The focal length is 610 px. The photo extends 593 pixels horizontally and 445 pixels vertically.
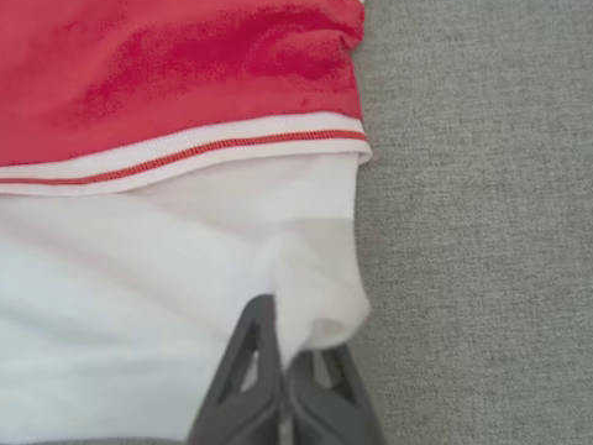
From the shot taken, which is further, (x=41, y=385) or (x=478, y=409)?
(x=478, y=409)

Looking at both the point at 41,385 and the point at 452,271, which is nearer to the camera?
the point at 41,385

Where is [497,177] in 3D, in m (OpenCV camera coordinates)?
(0.064, -0.014, 0.195)

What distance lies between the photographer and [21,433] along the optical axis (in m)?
0.151

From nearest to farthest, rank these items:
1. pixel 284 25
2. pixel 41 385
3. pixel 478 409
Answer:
pixel 41 385, pixel 478 409, pixel 284 25

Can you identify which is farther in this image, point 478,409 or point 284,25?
point 284,25

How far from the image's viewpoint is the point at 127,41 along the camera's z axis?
0.202 m

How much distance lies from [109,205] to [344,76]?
85 millimetres

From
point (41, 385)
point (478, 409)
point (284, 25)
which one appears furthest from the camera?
point (284, 25)

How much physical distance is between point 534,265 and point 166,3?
0.145 meters

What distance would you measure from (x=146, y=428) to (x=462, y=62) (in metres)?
0.153

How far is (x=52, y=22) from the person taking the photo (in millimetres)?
207

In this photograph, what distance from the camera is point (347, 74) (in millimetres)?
204

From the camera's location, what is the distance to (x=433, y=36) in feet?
0.698

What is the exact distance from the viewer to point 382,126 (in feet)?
0.663

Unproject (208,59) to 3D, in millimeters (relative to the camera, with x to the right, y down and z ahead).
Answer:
(-28, -51, 202)

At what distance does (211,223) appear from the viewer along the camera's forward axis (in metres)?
0.173

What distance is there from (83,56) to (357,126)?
0.090 meters

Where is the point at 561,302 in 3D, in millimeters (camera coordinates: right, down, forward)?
(81, 24, 182)

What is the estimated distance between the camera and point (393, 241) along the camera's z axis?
190 mm

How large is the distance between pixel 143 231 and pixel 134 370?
4.1 cm

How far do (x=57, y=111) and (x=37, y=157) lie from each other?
0.017 m

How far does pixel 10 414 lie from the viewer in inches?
5.96
